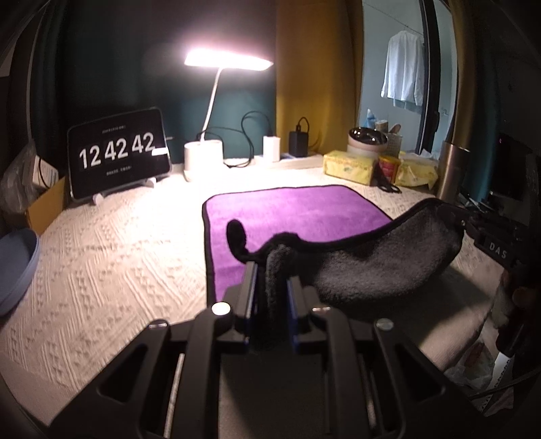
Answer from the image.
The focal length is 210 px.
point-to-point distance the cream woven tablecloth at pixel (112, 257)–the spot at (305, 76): 23.2 inches
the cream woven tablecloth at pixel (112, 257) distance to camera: 8.2 inches
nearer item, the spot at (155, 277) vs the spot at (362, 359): the spot at (362, 359)
